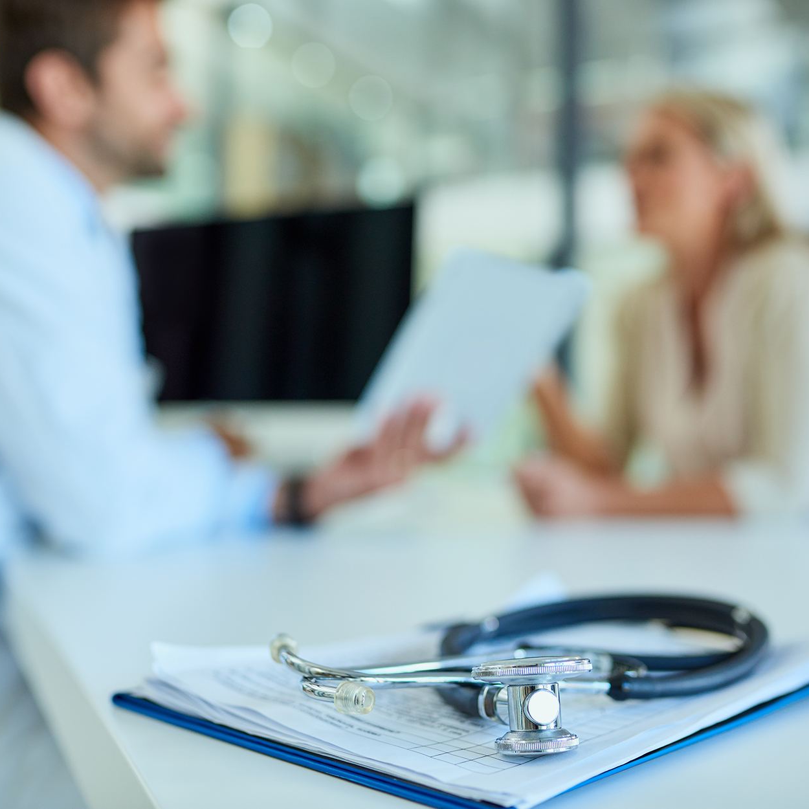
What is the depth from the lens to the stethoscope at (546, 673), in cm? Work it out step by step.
Edge pixels: (302, 689), (768, 630)
True size across the line of sight: about 20.7 cm
Apparent size = sqrt((768 - 302)^2 + (689 - 630)^2) = 470 px
Focal length: about 860 px
Depth = focal length * true size / apparent size = 860 * 20.7 / 470 = 37.9 cm
